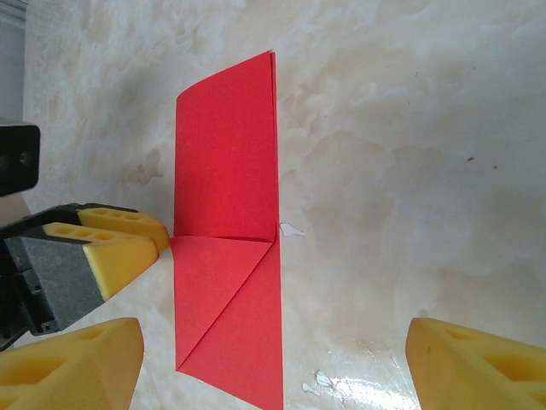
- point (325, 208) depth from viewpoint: 6.3 inches
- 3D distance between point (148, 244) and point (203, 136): 3.2 inches
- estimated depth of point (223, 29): 8.7 inches
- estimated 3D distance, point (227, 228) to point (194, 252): 1.5 inches
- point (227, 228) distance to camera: 8.2 inches
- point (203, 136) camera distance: 9.1 inches
